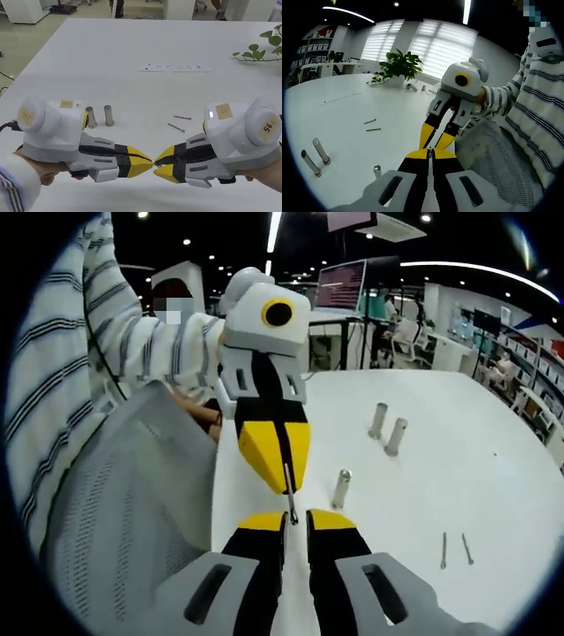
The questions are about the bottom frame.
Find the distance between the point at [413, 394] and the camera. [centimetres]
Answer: Its depth is about 44.8 centimetres.
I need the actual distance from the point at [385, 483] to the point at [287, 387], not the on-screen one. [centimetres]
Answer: Straight line: 19.5 centimetres.
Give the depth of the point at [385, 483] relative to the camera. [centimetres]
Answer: Somewhere near 23.3 centimetres.
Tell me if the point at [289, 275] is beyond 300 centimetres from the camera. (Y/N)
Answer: Y
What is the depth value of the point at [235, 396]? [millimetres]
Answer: I'd estimate 123 millimetres.
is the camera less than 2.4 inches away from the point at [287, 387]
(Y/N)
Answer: N
